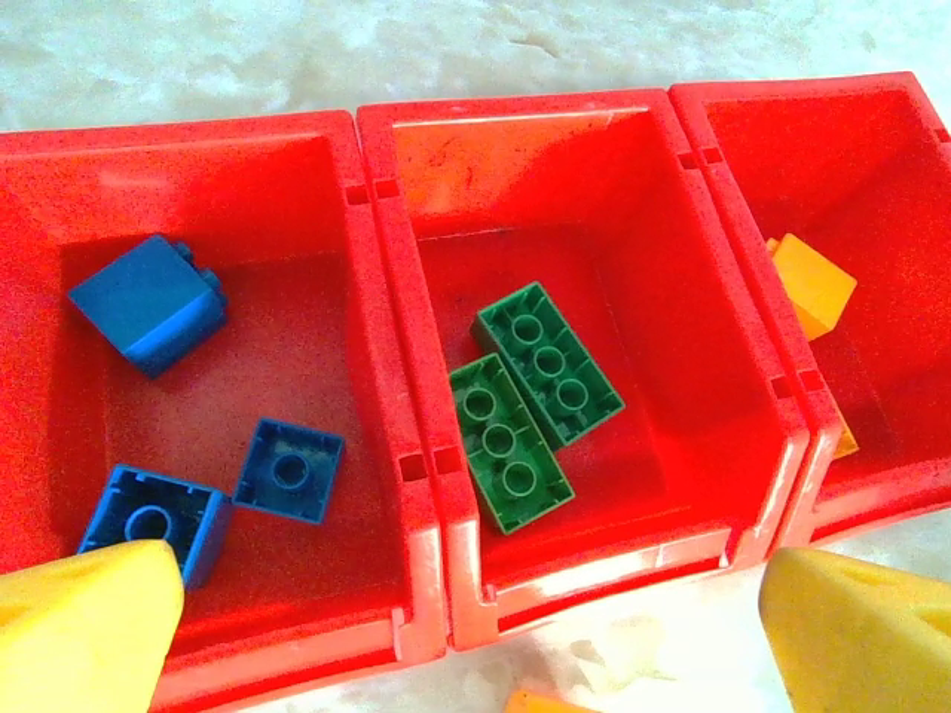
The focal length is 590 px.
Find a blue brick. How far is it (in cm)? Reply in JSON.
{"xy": [289, 474], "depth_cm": 21.3}
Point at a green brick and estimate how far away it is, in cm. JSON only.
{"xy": [516, 471], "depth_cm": 22.5}
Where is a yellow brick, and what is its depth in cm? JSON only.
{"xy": [818, 285], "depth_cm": 25.8}
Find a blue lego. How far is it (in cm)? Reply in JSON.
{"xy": [156, 305], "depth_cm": 20.9}
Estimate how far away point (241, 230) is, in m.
0.231
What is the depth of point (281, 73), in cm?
29.3
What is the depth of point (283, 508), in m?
0.210
